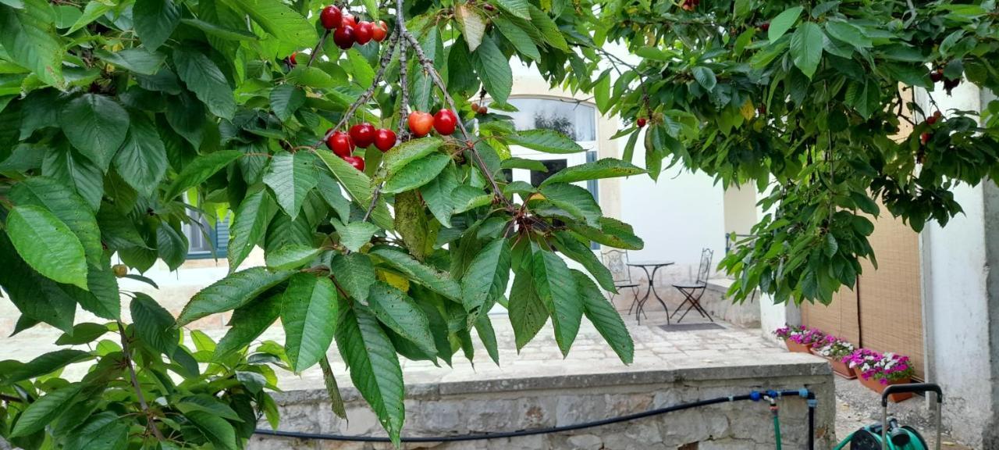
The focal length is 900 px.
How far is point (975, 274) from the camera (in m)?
5.70
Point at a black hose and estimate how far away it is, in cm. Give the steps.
Pixel: (553, 429)
Edges: (257, 433), (809, 405)
Span in pixels = √((809 - 257)² + (433 - 405)²) = 553 px
Actual span ≈ 287.3 cm
Depth = focal length · actual span / span in pixels = 900 · 287.3 / 553 = 467.6 cm
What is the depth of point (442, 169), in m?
1.77
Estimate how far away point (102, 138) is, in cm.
183.0
